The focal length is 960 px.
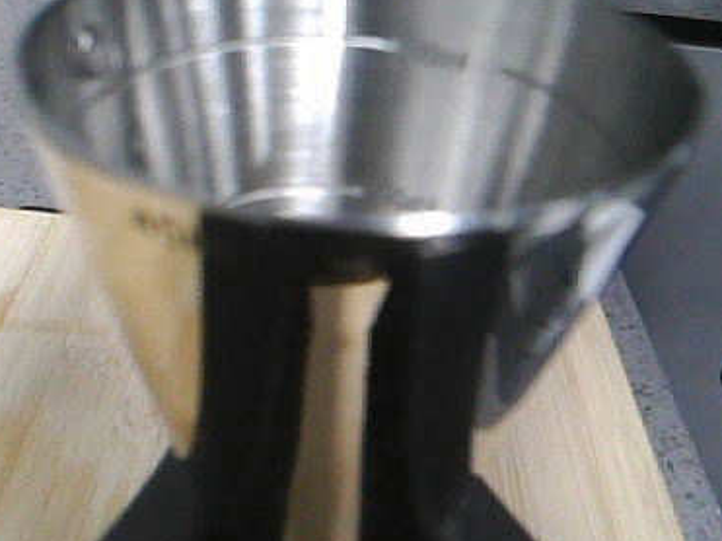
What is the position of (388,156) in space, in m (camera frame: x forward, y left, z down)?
(0.134, -0.004, -0.016)

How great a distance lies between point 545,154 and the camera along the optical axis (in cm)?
12.5

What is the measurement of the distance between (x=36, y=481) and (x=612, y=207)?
183 mm

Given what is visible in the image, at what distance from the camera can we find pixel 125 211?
0.230ft

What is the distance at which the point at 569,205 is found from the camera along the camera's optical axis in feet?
0.238

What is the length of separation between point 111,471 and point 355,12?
145 millimetres

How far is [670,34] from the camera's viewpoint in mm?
769

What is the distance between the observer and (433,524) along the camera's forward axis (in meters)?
0.082

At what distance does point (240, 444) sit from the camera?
7.6 cm

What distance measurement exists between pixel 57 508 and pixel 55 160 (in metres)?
0.159

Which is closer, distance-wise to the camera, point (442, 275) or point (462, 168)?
point (442, 275)

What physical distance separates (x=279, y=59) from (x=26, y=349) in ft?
0.537

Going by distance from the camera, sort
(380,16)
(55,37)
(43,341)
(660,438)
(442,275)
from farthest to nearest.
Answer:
(660,438) > (43,341) > (380,16) > (55,37) > (442,275)

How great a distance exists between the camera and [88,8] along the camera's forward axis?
109mm

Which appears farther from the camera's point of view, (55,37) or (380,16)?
(380,16)

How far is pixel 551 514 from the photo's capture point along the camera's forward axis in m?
0.238

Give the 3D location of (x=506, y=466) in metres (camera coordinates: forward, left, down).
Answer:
(0.250, -0.037, 0.049)

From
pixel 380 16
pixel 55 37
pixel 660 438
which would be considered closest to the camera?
pixel 55 37

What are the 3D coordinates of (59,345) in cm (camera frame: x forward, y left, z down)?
(26.4, 8.3, 2.1)

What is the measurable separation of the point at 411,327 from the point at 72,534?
6.75 inches

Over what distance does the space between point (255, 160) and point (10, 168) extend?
0.886 ft

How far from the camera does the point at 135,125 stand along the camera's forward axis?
4.62 inches

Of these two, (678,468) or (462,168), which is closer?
(462,168)
